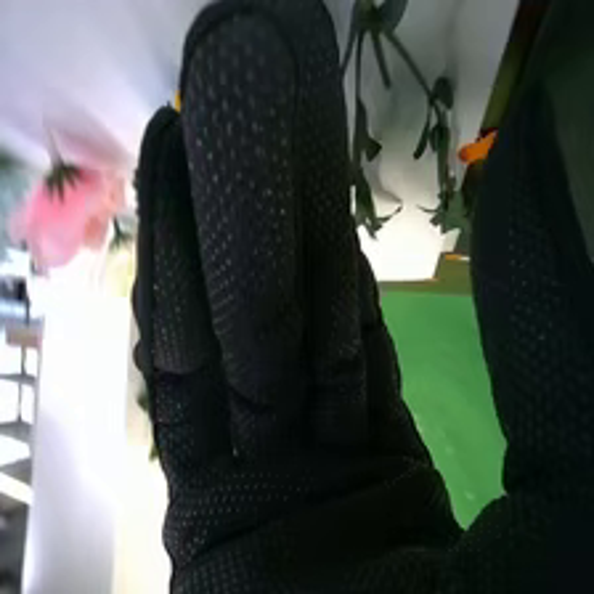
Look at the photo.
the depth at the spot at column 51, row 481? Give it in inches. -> 111.9 in
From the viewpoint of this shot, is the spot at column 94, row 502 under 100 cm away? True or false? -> false
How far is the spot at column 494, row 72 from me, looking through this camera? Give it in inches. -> 3.4 in
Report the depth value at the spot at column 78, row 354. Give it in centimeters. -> 289.1 cm
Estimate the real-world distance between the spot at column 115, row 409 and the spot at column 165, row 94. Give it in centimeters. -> 321.0 cm
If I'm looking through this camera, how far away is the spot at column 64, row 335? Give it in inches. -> 115.6 in
